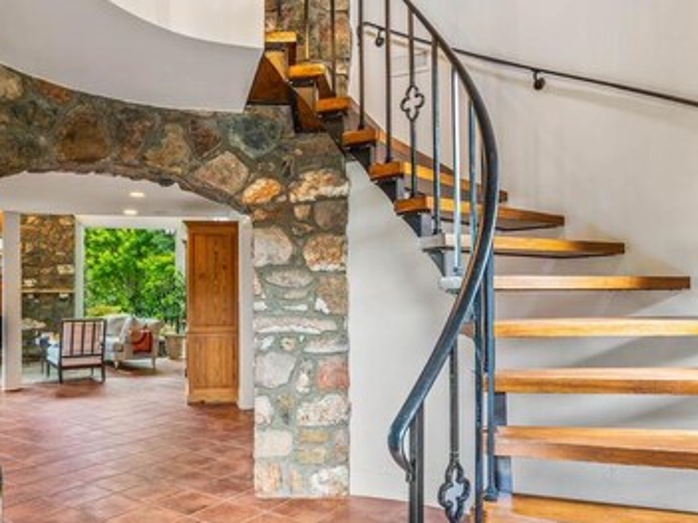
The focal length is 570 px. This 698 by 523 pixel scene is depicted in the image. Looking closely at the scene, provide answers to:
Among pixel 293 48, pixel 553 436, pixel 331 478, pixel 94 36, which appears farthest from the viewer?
pixel 331 478

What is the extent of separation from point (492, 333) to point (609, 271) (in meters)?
1.31

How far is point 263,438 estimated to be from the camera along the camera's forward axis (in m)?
3.20

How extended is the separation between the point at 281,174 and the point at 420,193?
3.70 ft

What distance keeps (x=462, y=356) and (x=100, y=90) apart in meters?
2.31

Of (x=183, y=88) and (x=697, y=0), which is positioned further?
(x=183, y=88)

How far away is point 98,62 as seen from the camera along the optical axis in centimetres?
252

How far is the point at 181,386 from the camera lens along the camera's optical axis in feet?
22.8

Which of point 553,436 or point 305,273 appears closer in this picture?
point 553,436

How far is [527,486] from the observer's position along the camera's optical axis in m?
2.82

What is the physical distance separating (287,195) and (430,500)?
187 centimetres

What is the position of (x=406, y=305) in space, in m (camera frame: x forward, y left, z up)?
(3.16, -0.30, -0.25)

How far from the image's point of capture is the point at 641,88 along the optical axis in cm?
257

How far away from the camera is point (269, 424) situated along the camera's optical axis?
3.20 meters

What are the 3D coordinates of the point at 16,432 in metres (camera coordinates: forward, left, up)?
(4.52, 2.81, -1.45)

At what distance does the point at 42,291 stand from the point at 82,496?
7653 mm

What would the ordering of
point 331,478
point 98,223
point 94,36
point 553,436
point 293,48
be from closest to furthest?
point 553,436, point 94,36, point 293,48, point 331,478, point 98,223

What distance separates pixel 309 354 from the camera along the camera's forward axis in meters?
3.23

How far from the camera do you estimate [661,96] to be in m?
2.41

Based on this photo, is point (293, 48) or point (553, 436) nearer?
point (553, 436)

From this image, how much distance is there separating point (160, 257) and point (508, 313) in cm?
910

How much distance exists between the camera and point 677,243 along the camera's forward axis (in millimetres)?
2360

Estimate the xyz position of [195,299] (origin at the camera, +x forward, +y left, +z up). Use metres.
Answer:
(5.81, 1.61, -0.40)
